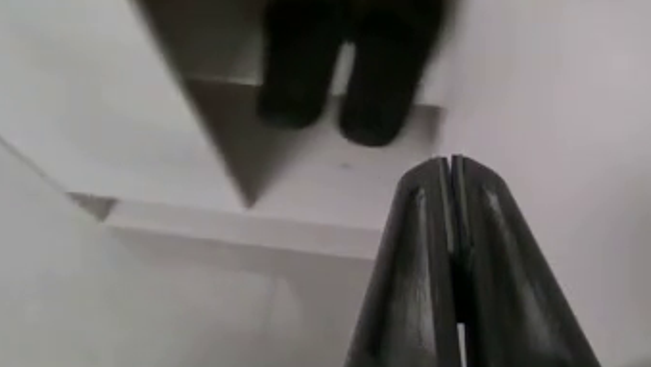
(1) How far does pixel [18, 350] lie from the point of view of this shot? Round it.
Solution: Pixel [18, 350] sits about 44 inches away.
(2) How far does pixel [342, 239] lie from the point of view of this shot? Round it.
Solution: Pixel [342, 239] sits about 42 inches away.
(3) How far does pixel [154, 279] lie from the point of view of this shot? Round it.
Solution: Pixel [154, 279] sits about 45 inches away.
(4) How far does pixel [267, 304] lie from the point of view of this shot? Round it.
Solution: Pixel [267, 304] sits about 43 inches away.
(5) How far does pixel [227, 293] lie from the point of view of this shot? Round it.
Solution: Pixel [227, 293] sits about 44 inches away.
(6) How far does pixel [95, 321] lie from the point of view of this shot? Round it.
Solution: Pixel [95, 321] sits about 45 inches away.
